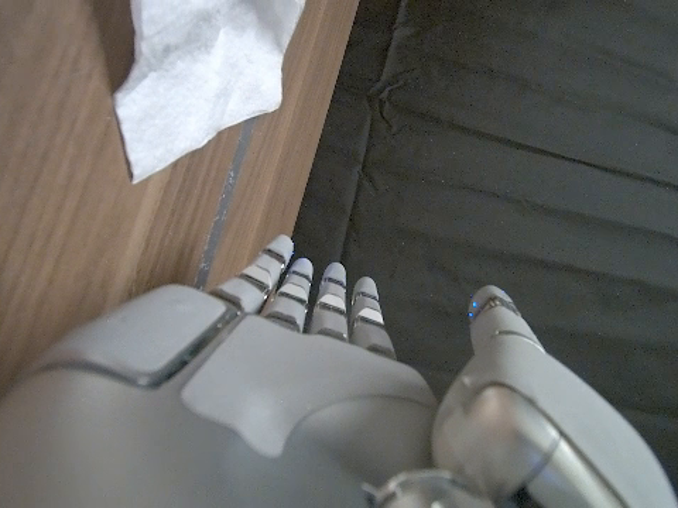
depth of the tissue at 205,71
Measure in cm. Just the number.
18.0
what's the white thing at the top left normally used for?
It looks like a tissue or paper towel, normally used for wiping or cleaning up.
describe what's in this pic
A grey robotic hand with its fingers and thumb extended is next to a brown wood-grain surface with a white tissue-like sheet on it, with wrinkled dark fabric-like material to the right.
Give me the range from the camera to pixel 403,168. Measure in cm. Just the number.
52.5
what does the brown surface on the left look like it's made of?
It looks like wood or a wood-grain laminate.
How far is it from pixel 610,83 over to the tissue at 205,71, in cm? Just the number.
67.0
